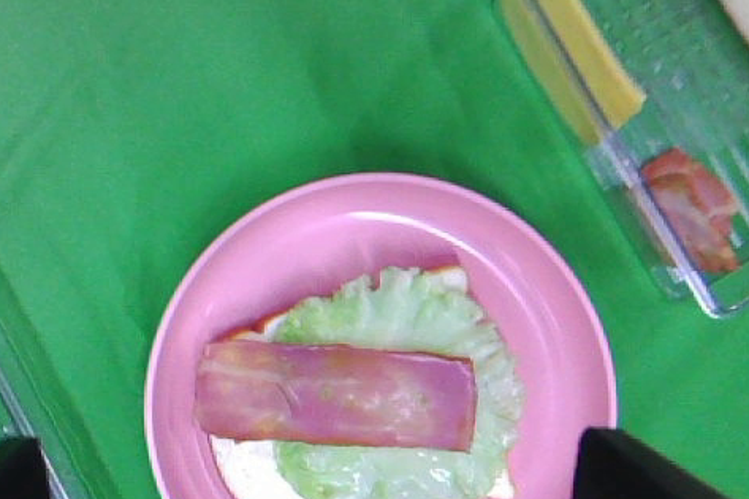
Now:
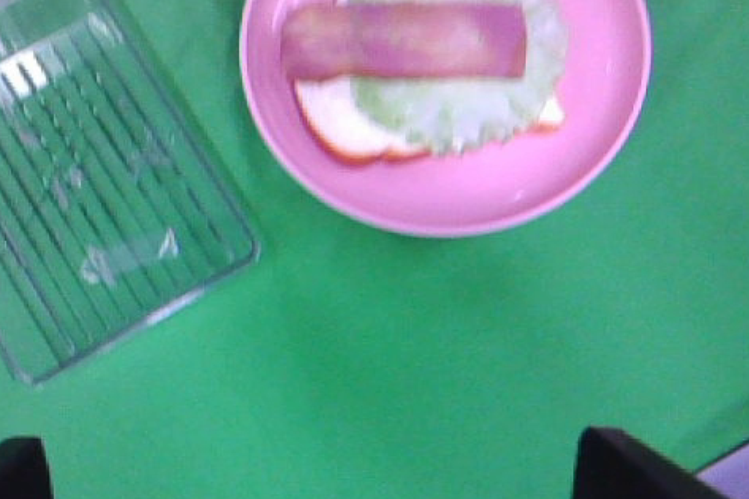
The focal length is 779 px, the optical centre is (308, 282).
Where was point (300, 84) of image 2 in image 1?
[214, 437]
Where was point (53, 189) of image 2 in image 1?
out of view
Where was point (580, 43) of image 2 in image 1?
[540, 392]
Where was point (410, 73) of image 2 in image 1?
[341, 440]
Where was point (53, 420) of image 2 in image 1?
out of view
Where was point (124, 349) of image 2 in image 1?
out of view
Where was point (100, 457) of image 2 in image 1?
out of view
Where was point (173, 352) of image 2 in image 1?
out of view
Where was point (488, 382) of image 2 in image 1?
out of view
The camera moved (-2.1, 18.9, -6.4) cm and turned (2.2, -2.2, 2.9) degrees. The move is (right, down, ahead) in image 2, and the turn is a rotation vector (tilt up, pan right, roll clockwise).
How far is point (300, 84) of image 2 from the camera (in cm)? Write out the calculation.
Match in image 1: (214, 437)
Lens distortion: small
With the camera's turn undone = (214, 437) rotated by (-2.2, 2.2, -2.9) degrees = (252, 472)
Disparity in y = 472 − 84 = 388 px
Pixels from centre = 472 − 282 = 190 px
Depth = (focal length × move down − pixels from centre × move ahead) / disparity = (779 × 18.9 − 190 × (-6.4)) / 388 = (14723.1 − (-1216)) / 388 = 15939.1 / 388 = 41.1 cm
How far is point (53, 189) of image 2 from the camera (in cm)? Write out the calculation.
Match in image 1: out of view, so can't triangulate
Depth by eye ≈ 43.3 cm
